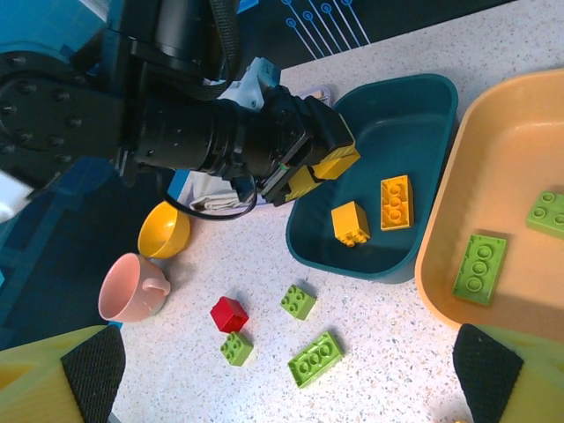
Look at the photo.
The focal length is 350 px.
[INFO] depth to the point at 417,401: 12.5 inches
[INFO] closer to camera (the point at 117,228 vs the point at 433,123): the point at 433,123
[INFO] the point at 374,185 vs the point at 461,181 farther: the point at 374,185
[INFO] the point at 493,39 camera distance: 16.9 inches
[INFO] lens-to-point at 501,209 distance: 13.3 inches
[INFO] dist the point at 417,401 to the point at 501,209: 8.0 inches
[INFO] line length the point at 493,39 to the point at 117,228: 28.7 inches
